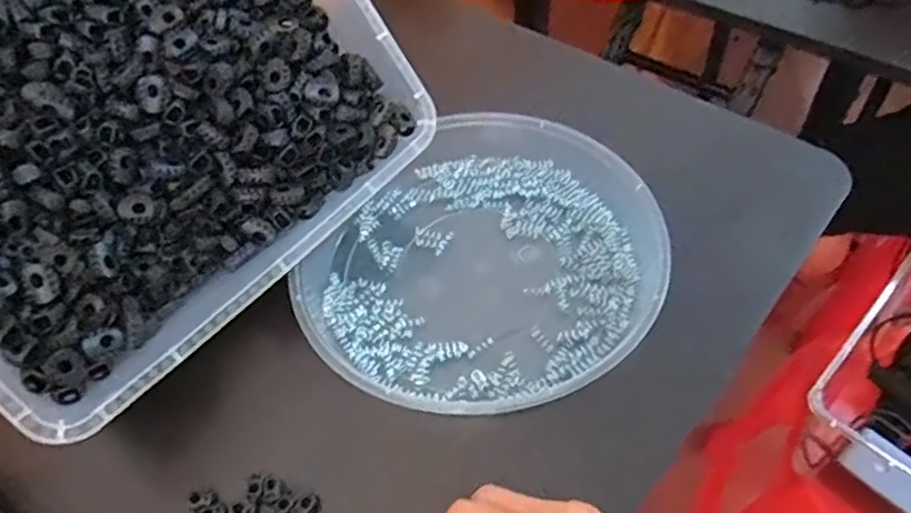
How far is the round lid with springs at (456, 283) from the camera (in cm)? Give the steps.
Opposite edges: (288, 273), (671, 273)
Actual size ≈ 25.0 cm
Size in pixels = 671 - 288 = 383 px
Focal length ≈ 670 px
Depth = focal length * actual size / size in pixels = 670 * 25.0 / 383 = 43.7 cm
